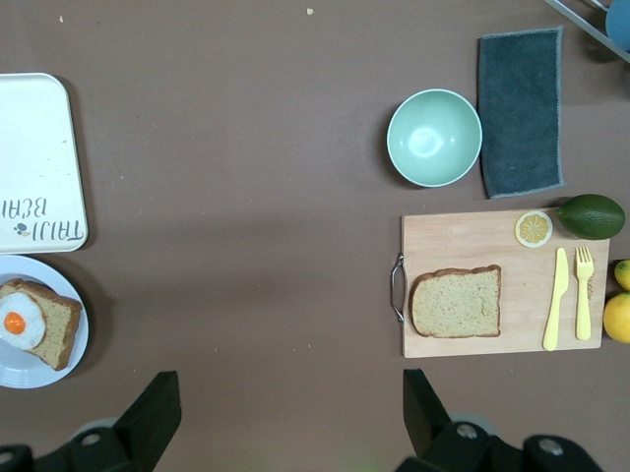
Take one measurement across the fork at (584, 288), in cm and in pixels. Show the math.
Real size ≈ 15.5 cm
Opposite edges: (584, 247), (584, 339)
Size in pixels = 339 - 247 = 92 px
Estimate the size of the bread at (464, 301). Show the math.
Real size ≈ 14.4 cm
Opposite edges: (411, 303), (498, 300)
Size in pixels = sqrt((498 - 411)^2 + (303 - 300)^2) = 87 px
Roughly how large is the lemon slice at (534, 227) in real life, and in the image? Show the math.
Real size ≈ 5.8 cm
Opposite edges: (534, 210), (534, 247)
Size in pixels = 247 - 210 = 37 px
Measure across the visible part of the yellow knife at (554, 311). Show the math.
Real size ≈ 16.8 cm
Opposite edges: (549, 350), (564, 250)
Size in pixels = sqrt((564 - 549)^2 + (350 - 250)^2) = 101 px
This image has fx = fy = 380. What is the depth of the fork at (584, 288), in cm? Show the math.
Distance from the camera = focal length * real size / size in pixels = 380 * 15.5 / 92 = 64.0 cm
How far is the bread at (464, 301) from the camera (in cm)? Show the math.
Distance from the camera = focal length * real size / size in pixels = 380 * 14.4 / 87 = 62.9 cm
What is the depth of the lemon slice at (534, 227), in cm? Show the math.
Distance from the camera = focal length * real size / size in pixels = 380 * 5.8 / 37 = 59.6 cm
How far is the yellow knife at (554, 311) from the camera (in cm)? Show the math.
Distance from the camera = focal length * real size / size in pixels = 380 * 16.8 / 101 = 63.2 cm
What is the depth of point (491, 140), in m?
0.575
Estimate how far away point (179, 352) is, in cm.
63.3
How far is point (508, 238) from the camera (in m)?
0.595
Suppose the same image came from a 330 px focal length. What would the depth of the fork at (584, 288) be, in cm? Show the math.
Distance from the camera = focal length * real size / size in pixels = 330 * 15.5 / 92 = 55.6 cm
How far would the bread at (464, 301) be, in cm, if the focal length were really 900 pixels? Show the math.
Distance from the camera = focal length * real size / size in pixels = 900 * 14.4 / 87 = 149.0 cm
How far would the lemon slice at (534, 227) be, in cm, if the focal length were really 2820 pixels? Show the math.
Distance from the camera = focal length * real size / size in pixels = 2820 * 5.8 / 37 = 442.1 cm
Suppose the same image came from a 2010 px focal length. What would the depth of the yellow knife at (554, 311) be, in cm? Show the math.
Distance from the camera = focal length * real size / size in pixels = 2010 * 16.8 / 101 = 334.3 cm
